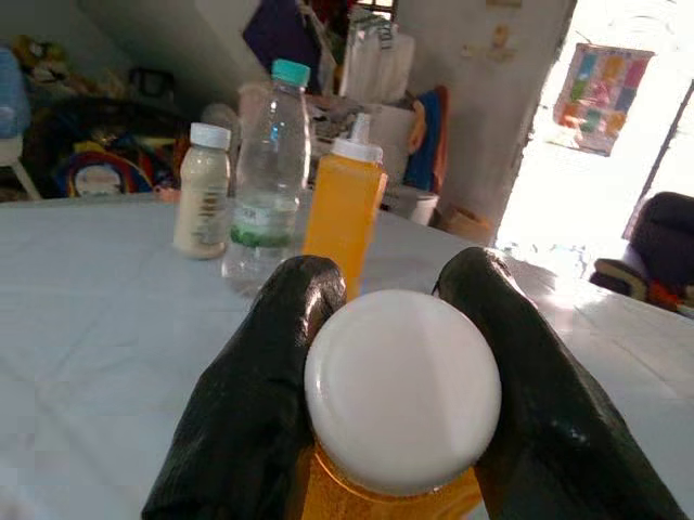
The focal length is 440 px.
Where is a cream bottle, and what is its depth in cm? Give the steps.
Pixel: (205, 191)
Edges: (199, 258), (204, 124)
Size in the image = sqrt((204 - 199)^2 + (258 - 124)^2) = 134 px
Real size: about 13.0 cm
Distance from the camera = focal length * real size / size in the image = 440 * 13.0 / 134 = 42.7 cm
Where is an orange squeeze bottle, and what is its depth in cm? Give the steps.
Pixel: (342, 205)
Edges: (311, 204), (374, 219)
Size in the image = sqrt((374 - 311)^2 + (219 - 204)^2) = 65 px
Real size: about 4.9 cm
Distance from the camera = focal length * real size / size in the image = 440 * 4.9 / 65 = 33.2 cm
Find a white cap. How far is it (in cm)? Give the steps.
Pixel: (401, 388)
Edges: (349, 302), (455, 478)
Size in the image = sqrt((455 - 349)^2 + (478 - 302)^2) = 205 px
Real size: about 2.9 cm
Distance from the camera = focal length * real size / size in the image = 440 * 2.9 / 205 = 6.2 cm
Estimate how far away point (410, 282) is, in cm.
53.5
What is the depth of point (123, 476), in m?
0.21
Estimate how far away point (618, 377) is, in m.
0.43
